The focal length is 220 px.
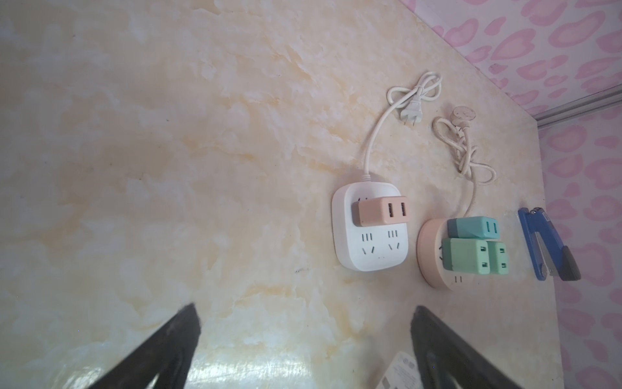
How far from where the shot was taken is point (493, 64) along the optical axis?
528mm

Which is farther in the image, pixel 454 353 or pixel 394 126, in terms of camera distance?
pixel 394 126

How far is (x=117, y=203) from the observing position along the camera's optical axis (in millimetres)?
181

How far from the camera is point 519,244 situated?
471 millimetres

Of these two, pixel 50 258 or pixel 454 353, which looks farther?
pixel 50 258

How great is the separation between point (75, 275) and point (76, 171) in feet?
0.25

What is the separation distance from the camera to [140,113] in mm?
198

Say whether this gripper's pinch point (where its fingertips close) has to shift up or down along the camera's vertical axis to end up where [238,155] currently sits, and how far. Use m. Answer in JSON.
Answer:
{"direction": "up", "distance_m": 0.090}

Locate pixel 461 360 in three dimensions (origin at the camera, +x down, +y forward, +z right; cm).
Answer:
(4.7, 6.5, 4.8)

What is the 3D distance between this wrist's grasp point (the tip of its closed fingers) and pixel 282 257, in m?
0.14

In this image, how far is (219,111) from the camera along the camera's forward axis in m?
0.23

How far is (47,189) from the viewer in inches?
6.46

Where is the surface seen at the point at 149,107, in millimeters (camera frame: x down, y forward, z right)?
(-75, 202, -142)

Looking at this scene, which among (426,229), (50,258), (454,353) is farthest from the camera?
(426,229)

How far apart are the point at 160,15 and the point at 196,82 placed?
69 mm

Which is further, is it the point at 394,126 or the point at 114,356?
the point at 394,126

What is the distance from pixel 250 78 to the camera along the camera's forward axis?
0.25m

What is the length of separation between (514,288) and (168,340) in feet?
2.00

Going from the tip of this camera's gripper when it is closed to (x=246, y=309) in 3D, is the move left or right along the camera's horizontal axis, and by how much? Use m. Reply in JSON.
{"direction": "left", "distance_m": 0.054}

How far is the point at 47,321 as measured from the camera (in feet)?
0.51

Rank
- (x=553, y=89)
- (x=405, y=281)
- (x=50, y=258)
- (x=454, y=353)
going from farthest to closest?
(x=553, y=89) → (x=405, y=281) → (x=50, y=258) → (x=454, y=353)

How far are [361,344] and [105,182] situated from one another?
30.6 centimetres

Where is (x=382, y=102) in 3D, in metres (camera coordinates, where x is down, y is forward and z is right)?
(-0.137, 0.344, 0.127)

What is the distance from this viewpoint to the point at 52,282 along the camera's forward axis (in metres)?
0.16

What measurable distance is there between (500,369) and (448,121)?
0.42 meters

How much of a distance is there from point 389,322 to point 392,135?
0.825 feet

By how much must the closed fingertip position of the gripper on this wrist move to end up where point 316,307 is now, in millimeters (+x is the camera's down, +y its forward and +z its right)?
(68, 150, 16)
